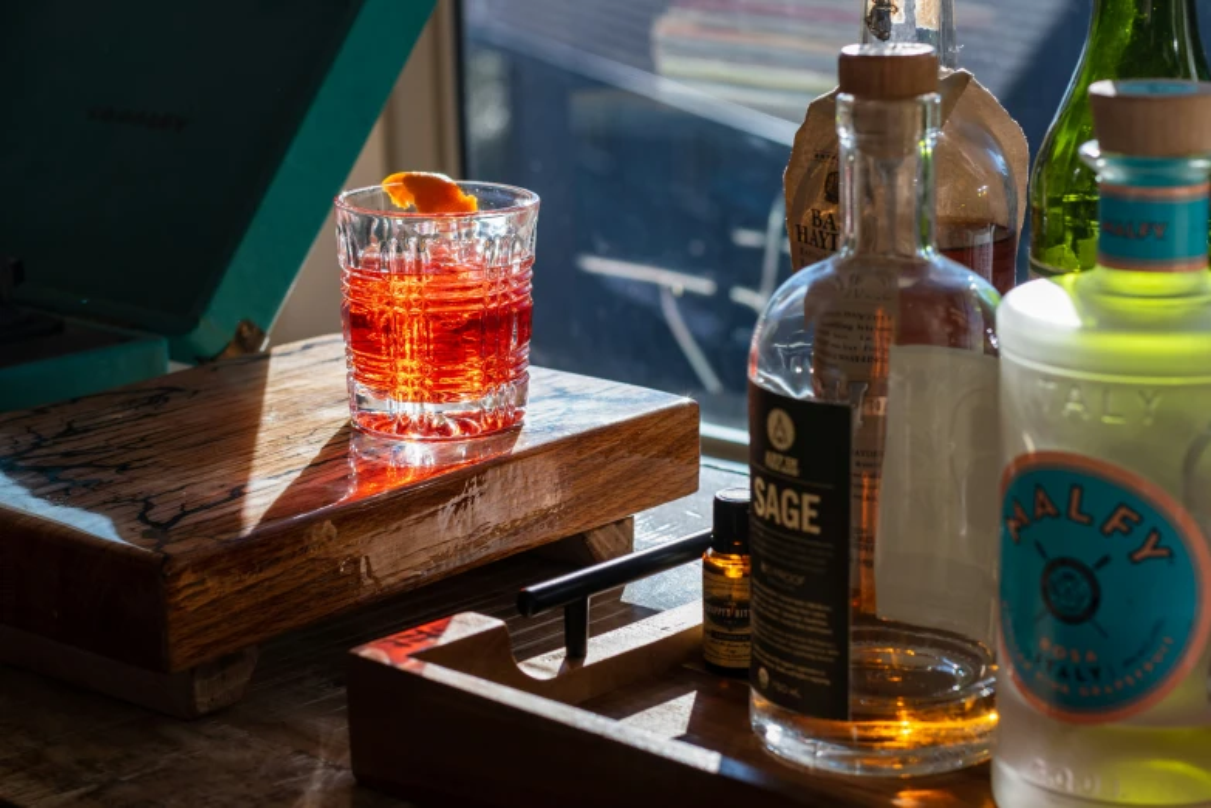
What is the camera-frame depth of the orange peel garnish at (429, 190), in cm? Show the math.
Edges: (384, 190), (474, 195)
Real size parallel to the image plane ≈ 3.9 cm
Apparent size = √((474 - 384)² + (195 - 190)²) = 90 px
Focal length ≈ 3430 px
Distance from the camera = focal length × real size / apparent size = 3430 × 3.9 / 90 = 148.6 cm
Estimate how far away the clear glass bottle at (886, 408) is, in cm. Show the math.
Edges: (873, 45), (873, 776)
Real size parallel to the image plane ≈ 25.3 cm
Apparent size = 776 - 45 = 731 px
Distance from the camera = focal length × real size / apparent size = 3430 × 25.3 / 731 = 118.7 cm
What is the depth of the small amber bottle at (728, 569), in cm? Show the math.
Edges: (726, 489), (726, 671)
Real size parallel to the image plane ≈ 7.1 cm
Apparent size = 671 - 489 = 182 px
Distance from the camera = focal length × real size / apparent size = 3430 × 7.1 / 182 = 133.8 cm
